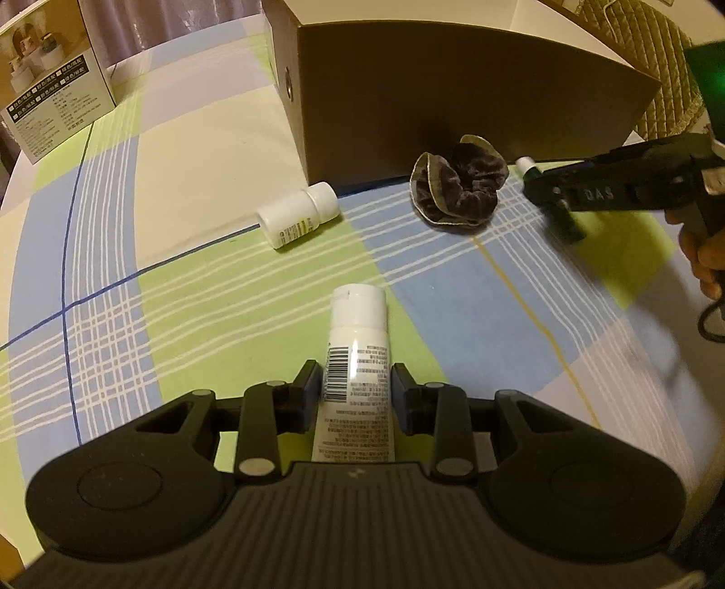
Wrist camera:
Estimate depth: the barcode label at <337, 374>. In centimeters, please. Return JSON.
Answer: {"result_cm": 14}
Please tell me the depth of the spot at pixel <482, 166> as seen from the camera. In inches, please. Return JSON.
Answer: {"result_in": 8}
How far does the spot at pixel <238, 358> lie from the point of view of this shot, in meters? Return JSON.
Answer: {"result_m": 0.17}
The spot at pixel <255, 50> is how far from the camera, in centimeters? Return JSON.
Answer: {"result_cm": 33}
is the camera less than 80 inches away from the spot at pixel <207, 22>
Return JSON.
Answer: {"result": true}
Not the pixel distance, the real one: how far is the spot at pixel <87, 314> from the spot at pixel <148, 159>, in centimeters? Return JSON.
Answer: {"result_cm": 14}
